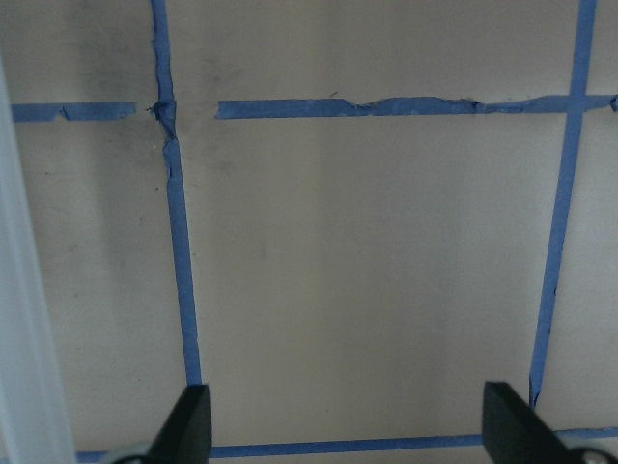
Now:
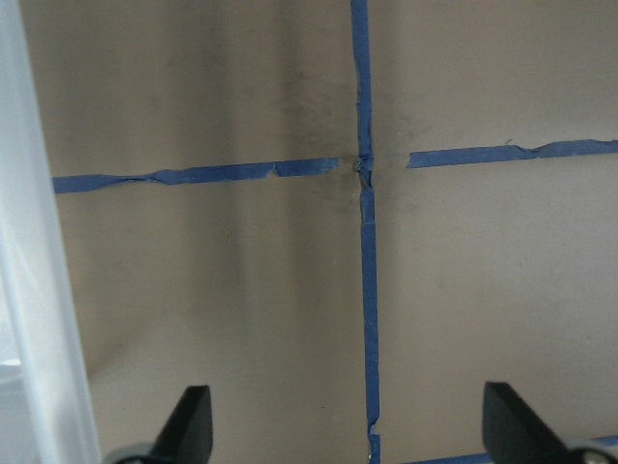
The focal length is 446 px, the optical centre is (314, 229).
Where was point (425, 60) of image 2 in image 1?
out of view
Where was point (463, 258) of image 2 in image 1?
[287, 226]
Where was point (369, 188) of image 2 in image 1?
[173, 139]
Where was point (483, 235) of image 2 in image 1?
[309, 201]
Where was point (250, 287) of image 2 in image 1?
[46, 244]
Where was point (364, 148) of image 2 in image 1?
[164, 93]
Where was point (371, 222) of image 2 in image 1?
[178, 179]
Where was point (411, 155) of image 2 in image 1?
[220, 104]
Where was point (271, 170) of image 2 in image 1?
[58, 113]
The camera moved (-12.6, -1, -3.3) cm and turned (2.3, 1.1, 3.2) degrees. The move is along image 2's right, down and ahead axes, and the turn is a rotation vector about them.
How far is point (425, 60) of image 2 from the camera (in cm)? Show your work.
Match in image 1: out of view, so can't triangulate
Estimated depth ≈ 27.6 cm
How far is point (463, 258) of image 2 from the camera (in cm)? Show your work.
Match in image 1: (287, 226)
Lens distortion: small
Without the rotation = (287, 226) rotated by (-2.3, -1.1, -3.2) degrees = (279, 246)
Disparity in x = 279 - 463 = -184 px
Pixels from centre = 279 - 314 = -35 px
Depth = (focal length · move right - pixels from centre · move ahead) / disparity = (446 · (-12.6) - (-35) · (-3.3)) / (-184) = (-5619.6 - 115.5) / (-184) = -5735.1 / (-184) = 31.2 cm
